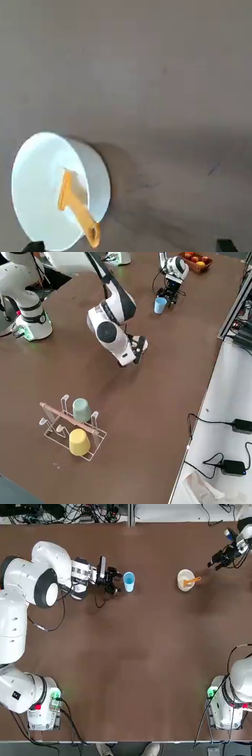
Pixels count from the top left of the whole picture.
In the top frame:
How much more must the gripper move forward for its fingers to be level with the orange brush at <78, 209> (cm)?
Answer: 11.6 cm
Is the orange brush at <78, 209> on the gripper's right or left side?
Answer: left
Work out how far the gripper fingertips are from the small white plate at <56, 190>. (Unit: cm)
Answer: 20.1 cm
